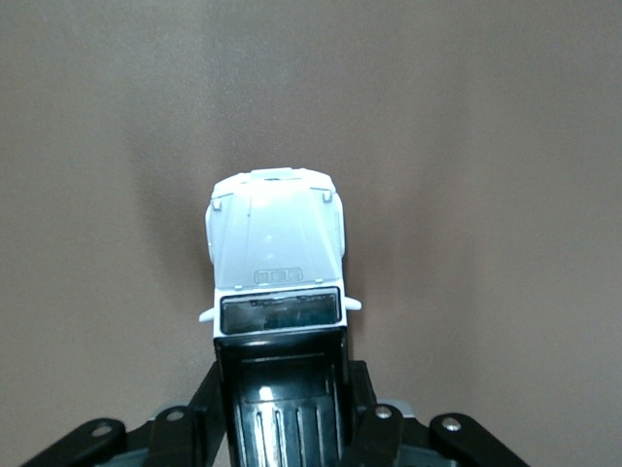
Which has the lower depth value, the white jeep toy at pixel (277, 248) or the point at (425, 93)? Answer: Between the white jeep toy at pixel (277, 248) and the point at (425, 93), the one more in the foreground is the white jeep toy at pixel (277, 248).
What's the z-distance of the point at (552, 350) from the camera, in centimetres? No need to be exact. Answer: The point at (552, 350) lies at roughly 19 centimetres from the camera.
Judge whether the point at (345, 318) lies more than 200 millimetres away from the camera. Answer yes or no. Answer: no
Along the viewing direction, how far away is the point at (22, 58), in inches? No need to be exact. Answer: In this image, the depth of the point at (22, 58) is roughly 6 inches.
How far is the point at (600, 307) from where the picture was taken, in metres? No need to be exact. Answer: The point at (600, 307) is at a depth of 0.19 metres.
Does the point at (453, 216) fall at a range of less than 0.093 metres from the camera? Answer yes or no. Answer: no
